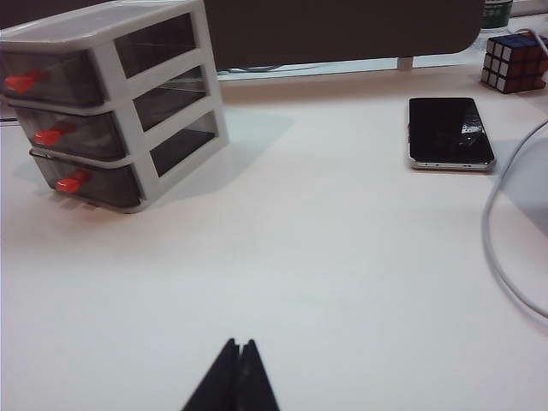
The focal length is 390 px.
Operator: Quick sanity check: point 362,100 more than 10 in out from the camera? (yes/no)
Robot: yes
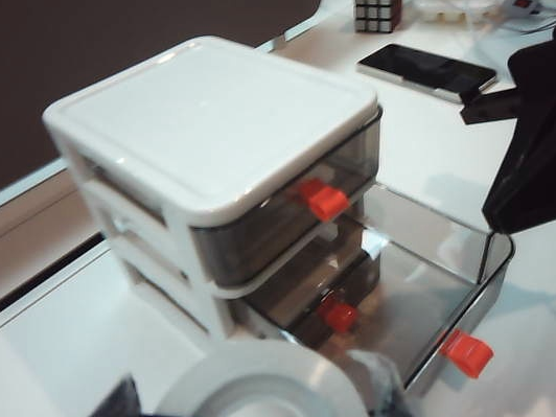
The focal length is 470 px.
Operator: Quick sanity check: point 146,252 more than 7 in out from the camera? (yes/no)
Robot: yes
